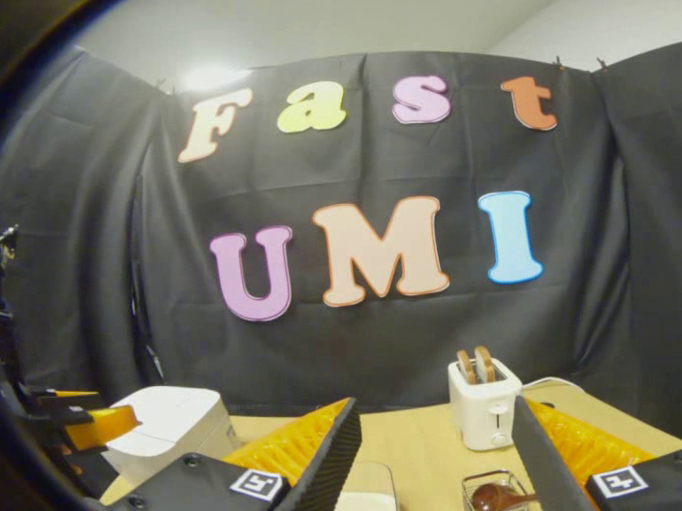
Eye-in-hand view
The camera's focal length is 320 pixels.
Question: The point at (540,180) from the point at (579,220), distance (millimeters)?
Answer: 202 mm.

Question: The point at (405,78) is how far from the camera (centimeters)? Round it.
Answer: 90 cm.

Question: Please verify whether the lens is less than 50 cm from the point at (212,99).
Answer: Nope.

